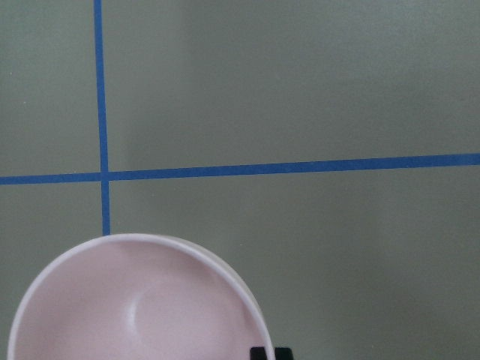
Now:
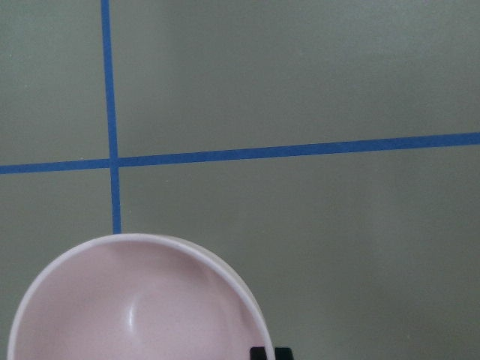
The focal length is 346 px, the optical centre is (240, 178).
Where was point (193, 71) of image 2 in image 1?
[178, 92]
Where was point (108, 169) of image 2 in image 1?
[99, 183]
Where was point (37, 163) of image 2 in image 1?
[33, 175]
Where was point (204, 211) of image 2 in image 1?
[187, 224]
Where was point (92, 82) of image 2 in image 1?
[85, 100]
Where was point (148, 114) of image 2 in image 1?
[137, 131]
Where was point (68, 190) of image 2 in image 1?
[62, 201]
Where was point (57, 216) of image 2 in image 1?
[51, 225]
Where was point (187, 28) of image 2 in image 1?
[174, 51]
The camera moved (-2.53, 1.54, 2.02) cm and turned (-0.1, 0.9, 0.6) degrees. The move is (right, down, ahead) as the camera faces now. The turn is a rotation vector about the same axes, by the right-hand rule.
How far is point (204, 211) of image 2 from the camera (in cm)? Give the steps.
In image 1: (187, 224)
Lens distortion: small
Without the rotation = (187, 224) rotated by (0.1, -0.9, -0.6) degrees = (182, 224)
Shift in x = 182 - 204 = -22 px
Pixels from centre = 182 - 240 = -58 px
Depth = (focal length × move right - pixels from centre × move ahead) / shift = (346 × (-2.53) - (-58) × 2.02) / (-22) = (-875.38 - (-117.16)) / (-22) = -758.22 / (-22) = 34.5 cm
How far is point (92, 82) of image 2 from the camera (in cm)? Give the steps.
In image 1: (85, 100)
Lens distortion: small
Without the rotation = (85, 100) rotated by (0.1, -0.9, -0.6) degrees = (78, 100)
Shift in y = 100 - 82 = 18 px
Pixels from centre = 100 - 178 = -78 px
Depth = (focal length × move down - pixels from centre × move ahead) / shift = (346 × 1.54 - (-78) × 2.02) / 18 = (532.84 - (-157.56)) / 18 = 690.4 / 18 = 38.4 cm
